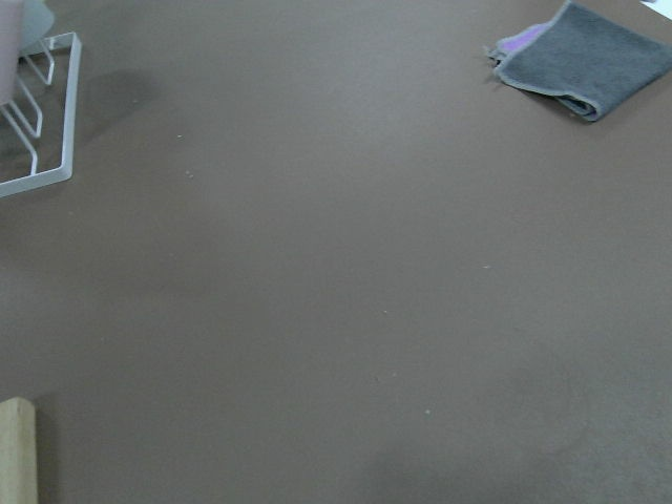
camera-to-surface at (30, 181) minus camera-to-surface at (653, 363) in cm?
Answer: Around 12.3 centimeters
What distance is the surface at (313, 237) from the camera at in cm?
Answer: Around 36.8 centimeters
Between the surface at (631, 424) and the surface at (279, 38), which is nearer the lens?
Answer: The surface at (631, 424)
The surface at (278, 180) — depth in cm?
Answer: Around 40.5 centimeters
Checking: how far is the surface at (285, 463) from my camera right now in cm?
Answer: Around 27.7 centimeters
What is the direct line distance between the surface at (313, 237) and the surface at (285, 463) in cm?
Answer: Around 16.0 centimeters
